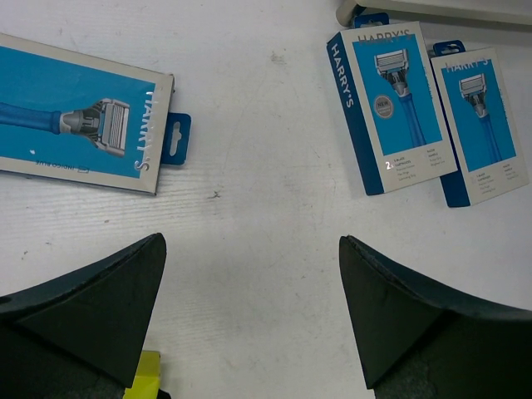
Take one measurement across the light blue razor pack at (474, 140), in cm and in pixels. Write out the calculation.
Actual size ≈ 21.1 cm
Endpoints: (450, 41), (489, 198)
Size in the image = √((489 - 450)² + (198 - 41)²) = 162 px
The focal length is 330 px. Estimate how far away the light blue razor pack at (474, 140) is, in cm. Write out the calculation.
Depth = focal length × actual size / size in the image = 330 × 21.1 / 162 = 43.0 cm
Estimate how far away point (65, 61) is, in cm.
27.7
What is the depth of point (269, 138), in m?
0.36
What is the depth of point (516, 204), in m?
0.47
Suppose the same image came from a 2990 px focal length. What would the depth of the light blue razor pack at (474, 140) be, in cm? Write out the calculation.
Depth = focal length × actual size / size in the image = 2990 × 21.1 / 162 = 389.4 cm
